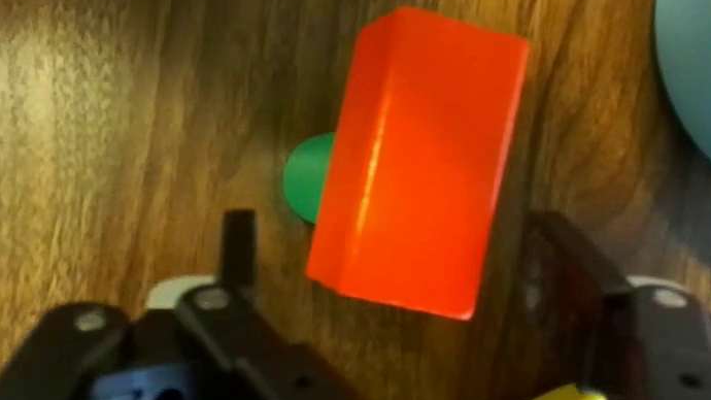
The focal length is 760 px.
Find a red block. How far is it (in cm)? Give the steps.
Location: (436, 73)
Endpoints: (387, 303), (447, 19)
Span in the image = sqrt((447 - 387)**2 + (303 - 19)**2) = 290 px
Physical span ~ 5.9 cm
Distance from the camera = focal length * physical span / span in the image = 760 * 5.9 / 290 = 15.5 cm
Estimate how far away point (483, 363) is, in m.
0.252
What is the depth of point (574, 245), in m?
0.145
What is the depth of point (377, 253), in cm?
15.4
